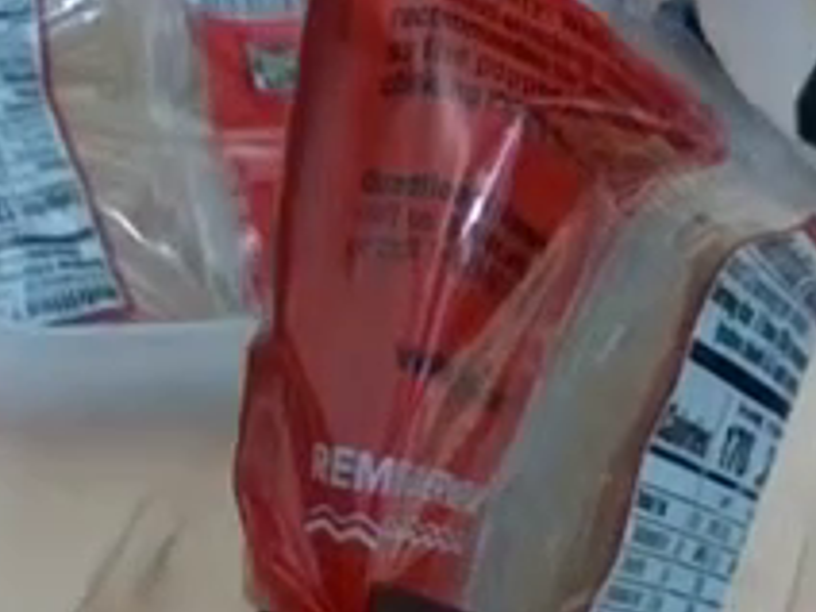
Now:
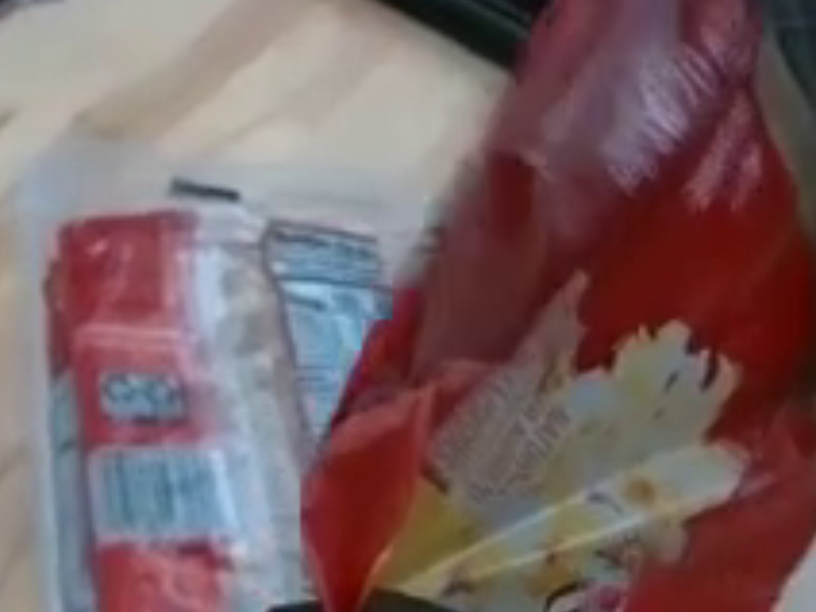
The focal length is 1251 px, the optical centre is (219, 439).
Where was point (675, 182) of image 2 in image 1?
moved
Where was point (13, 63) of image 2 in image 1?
out of view
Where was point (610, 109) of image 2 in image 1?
moved
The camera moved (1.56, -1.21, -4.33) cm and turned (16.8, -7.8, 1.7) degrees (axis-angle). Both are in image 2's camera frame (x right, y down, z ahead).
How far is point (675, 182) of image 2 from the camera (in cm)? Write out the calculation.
In image 1: it moved, so can't triangulate
Estimated depth ≈ 12.2 cm
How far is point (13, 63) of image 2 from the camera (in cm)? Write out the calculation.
In image 1: out of view, so can't triangulate
Estimated depth ≈ 52.5 cm
